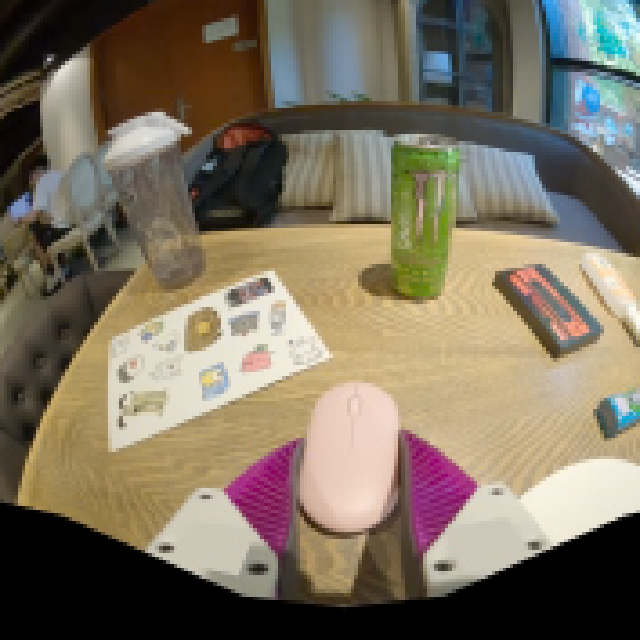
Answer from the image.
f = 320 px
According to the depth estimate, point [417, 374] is 9.3 inches from the camera.
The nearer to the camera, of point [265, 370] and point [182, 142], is point [265, 370].
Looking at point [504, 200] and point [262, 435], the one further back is point [504, 200].
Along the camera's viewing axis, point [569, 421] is 6.9 inches out.
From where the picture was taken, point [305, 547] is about 6.0 inches away.
